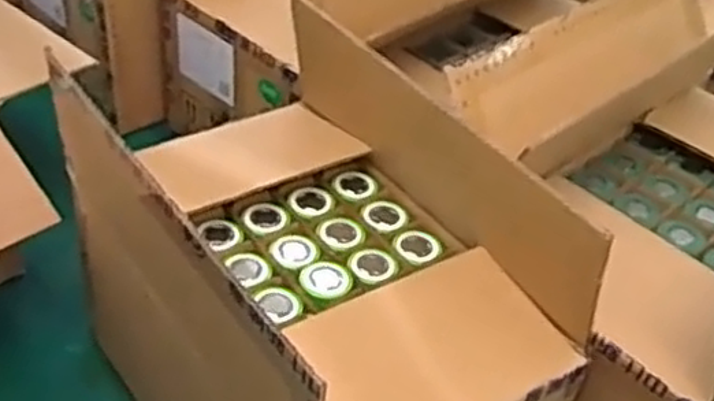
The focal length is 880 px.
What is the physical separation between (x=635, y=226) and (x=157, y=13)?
464 mm

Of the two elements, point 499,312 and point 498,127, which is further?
point 498,127

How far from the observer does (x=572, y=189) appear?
0.634 metres

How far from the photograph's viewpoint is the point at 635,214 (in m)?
0.629

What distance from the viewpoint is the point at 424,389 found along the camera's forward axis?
0.468m

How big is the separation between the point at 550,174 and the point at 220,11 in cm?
32.1

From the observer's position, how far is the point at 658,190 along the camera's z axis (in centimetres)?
64.8

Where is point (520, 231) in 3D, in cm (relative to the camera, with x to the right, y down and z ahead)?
(9.1, 1.8, 49.8)

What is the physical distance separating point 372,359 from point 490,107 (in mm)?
212

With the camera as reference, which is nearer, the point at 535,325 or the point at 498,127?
the point at 535,325

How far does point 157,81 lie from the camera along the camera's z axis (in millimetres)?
863

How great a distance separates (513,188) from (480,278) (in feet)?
0.211

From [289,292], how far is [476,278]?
113mm

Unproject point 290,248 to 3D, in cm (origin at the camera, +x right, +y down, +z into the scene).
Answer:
(-4.3, 3.1, 56.2)

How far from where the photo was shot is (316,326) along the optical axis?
48.6 cm

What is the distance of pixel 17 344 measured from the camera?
658mm

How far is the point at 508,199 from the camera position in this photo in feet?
1.642

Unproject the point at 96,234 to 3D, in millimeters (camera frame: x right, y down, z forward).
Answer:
(-175, 23, 583)

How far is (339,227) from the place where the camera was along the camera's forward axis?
1.910ft

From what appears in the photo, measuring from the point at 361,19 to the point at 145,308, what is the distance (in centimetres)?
29.1
